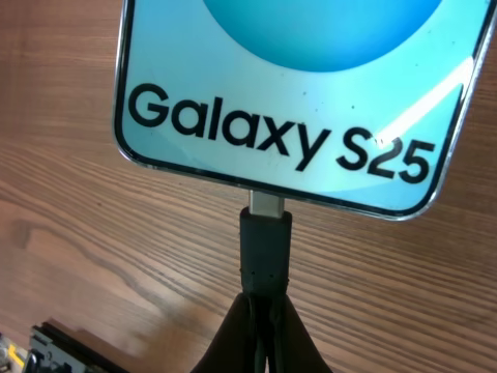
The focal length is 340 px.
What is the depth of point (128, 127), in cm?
6.8
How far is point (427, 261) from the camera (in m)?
0.264
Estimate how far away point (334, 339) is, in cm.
29.3
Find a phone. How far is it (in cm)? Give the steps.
Position in the image: (293, 98)
Edge pixels: (114, 109), (466, 109)
Size in the image = 466 - 114 = 352 px
Actual size ≈ 6.9 cm
Depth = focal length × actual size / size in the image = 340 × 6.9 / 352 = 6.7 cm
